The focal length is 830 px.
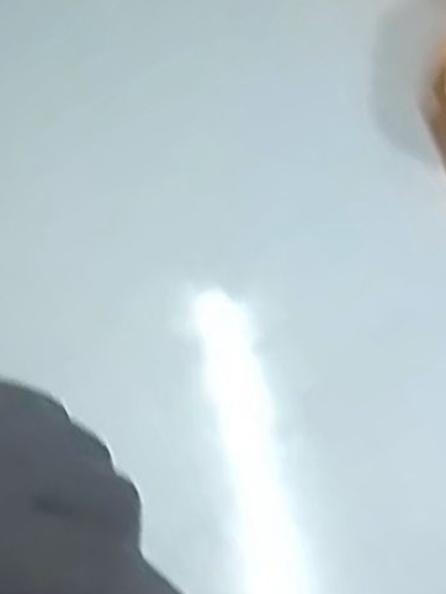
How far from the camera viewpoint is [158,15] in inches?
14.04

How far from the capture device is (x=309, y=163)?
1.196ft

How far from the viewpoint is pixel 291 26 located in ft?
1.166

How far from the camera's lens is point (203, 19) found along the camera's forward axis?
1.174 feet

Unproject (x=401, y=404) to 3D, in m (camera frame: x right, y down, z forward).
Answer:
(0.073, 0.043, 0.353)

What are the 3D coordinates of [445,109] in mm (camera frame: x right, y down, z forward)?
(85, -73, 320)

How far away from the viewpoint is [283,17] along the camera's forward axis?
14.06 inches

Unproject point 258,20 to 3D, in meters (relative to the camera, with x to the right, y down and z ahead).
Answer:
(0.015, -0.121, 0.358)

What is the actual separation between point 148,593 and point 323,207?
0.679 feet

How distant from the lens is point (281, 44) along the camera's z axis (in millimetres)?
356

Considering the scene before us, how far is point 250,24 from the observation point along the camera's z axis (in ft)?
1.175

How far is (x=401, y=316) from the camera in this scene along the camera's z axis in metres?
0.354

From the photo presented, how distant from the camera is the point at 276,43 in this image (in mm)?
357
